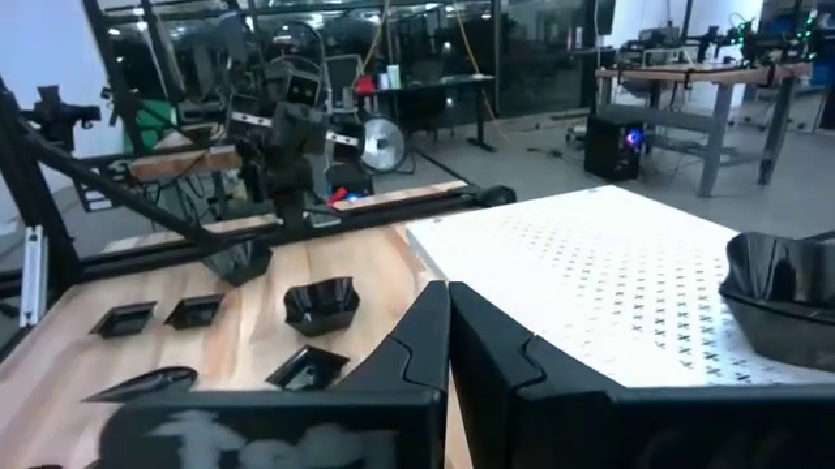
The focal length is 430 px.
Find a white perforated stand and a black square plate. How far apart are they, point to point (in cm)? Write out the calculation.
White perforated stand: pixel (595, 262), depth ≈ 30.5 cm
Black square plate: pixel (196, 310), depth ≈ 56.2 cm
Difference across the image ≈ 42.8 cm
Depth difference = 56.2 - 30.5 = 25.7 cm
Straight-line distance = sqrt(difference across the image^2 + depth difference^2) = sqrt(42.8^2 + 25.7^2) = 49.9 cm
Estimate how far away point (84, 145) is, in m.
1.674
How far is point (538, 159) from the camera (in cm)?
416.4
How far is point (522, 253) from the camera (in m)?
0.327
